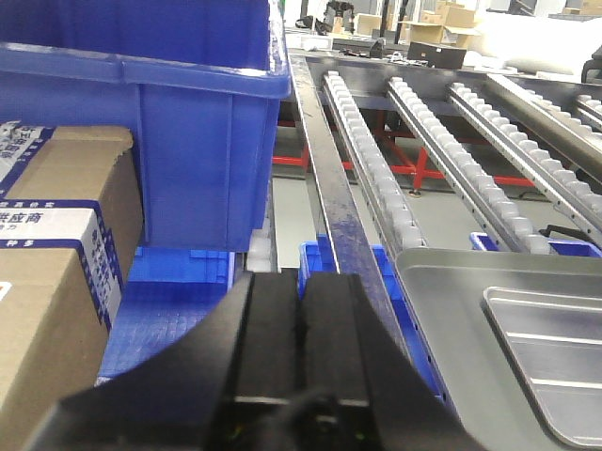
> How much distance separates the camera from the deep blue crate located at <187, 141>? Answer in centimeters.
36.2
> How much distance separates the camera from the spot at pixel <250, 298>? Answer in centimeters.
10.6
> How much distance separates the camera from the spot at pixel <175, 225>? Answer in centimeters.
41.2
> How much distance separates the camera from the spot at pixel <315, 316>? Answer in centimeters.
9.8
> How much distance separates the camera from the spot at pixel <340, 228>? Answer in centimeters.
45.6
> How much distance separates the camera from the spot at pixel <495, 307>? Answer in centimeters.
40.9
